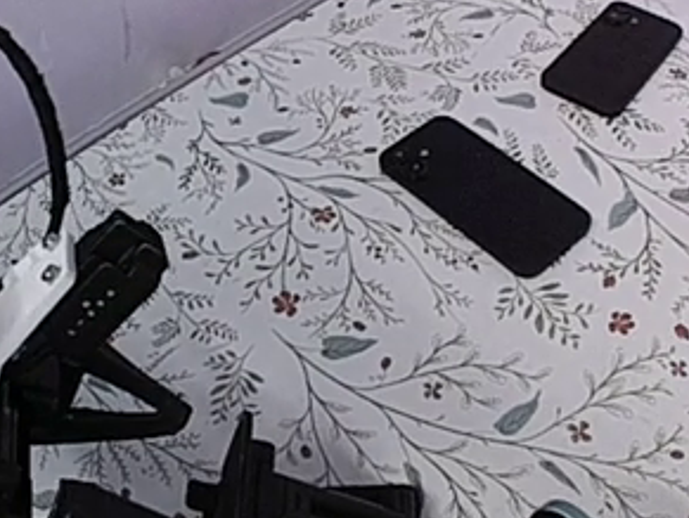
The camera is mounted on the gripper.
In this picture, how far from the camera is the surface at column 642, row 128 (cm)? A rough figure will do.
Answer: 58 cm.
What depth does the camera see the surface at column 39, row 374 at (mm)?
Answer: 279 mm.
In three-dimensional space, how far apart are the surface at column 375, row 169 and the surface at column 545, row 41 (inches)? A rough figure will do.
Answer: 8 in.
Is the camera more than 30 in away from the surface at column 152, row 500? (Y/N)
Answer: N.
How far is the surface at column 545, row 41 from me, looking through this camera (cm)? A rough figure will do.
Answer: 65 cm.
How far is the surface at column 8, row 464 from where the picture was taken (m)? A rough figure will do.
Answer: 0.26 m.
